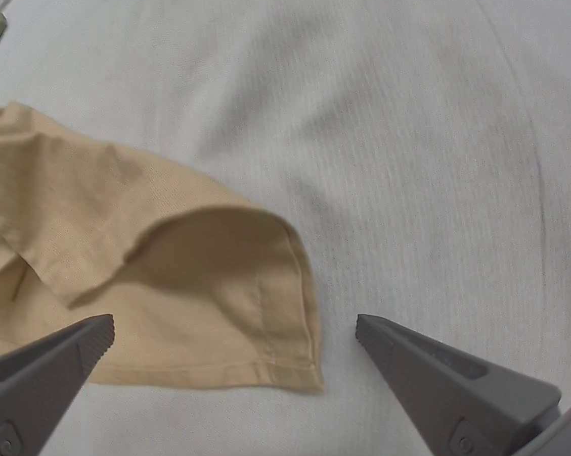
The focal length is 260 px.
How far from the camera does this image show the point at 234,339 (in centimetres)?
11.4

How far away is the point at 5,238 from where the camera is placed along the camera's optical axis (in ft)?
0.35

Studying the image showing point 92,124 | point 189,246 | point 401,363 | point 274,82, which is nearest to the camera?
point 401,363

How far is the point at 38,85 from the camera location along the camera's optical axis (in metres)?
0.17

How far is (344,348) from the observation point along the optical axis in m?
0.11

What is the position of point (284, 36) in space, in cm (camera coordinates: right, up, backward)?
(0.4, 10.9, -12.7)

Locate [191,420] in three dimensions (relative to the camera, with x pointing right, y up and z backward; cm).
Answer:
(-4.3, -10.2, -11.7)

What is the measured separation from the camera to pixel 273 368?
0.371 feet

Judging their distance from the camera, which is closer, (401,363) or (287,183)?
(401,363)

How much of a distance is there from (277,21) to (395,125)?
0.09 meters

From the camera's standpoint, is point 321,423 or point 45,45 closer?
point 321,423

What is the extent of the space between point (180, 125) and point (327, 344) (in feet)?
0.44

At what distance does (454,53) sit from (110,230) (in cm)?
20.1

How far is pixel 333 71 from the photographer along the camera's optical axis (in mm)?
121

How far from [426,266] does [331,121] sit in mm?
78

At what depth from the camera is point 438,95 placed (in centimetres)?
11.3

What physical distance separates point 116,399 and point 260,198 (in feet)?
0.47

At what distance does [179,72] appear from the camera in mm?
138

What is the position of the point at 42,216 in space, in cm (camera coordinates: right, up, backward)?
(-14.1, 0.2, -11.4)

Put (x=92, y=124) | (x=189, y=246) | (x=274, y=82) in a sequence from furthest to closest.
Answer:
(x=92, y=124)
(x=274, y=82)
(x=189, y=246)

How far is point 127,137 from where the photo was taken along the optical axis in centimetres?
13.9

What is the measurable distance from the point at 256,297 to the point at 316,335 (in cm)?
3.0

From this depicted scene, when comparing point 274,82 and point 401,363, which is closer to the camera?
point 401,363
